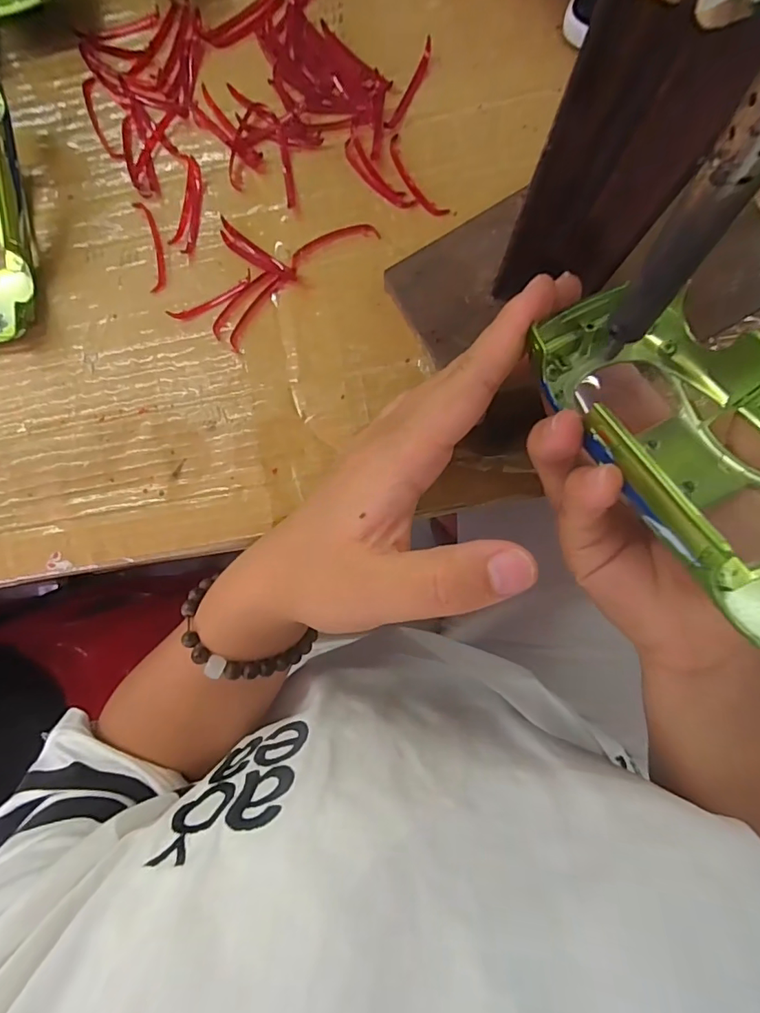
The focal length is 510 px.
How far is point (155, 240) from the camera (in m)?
0.247
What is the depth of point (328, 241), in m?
0.240
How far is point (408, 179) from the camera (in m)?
0.237
